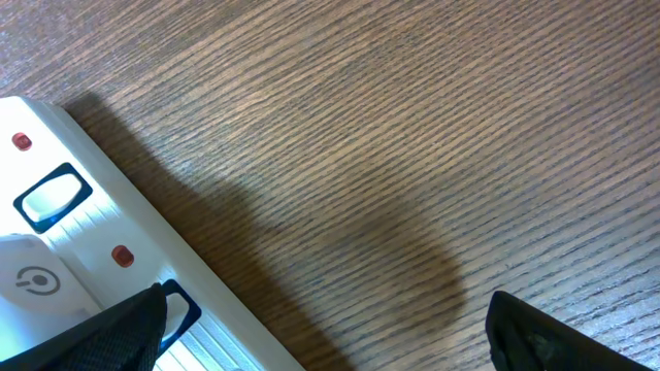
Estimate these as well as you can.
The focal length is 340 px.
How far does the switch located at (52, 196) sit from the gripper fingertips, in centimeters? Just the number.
9.7
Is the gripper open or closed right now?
Open
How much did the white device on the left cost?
I can't tell its price from a photo.
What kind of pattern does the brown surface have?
Wood grain with thin streaks
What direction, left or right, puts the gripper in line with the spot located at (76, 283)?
left
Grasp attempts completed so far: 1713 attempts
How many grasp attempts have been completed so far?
So far, 1713 grasp attempts have been completed.
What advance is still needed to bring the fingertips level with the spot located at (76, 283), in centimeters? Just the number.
0.5
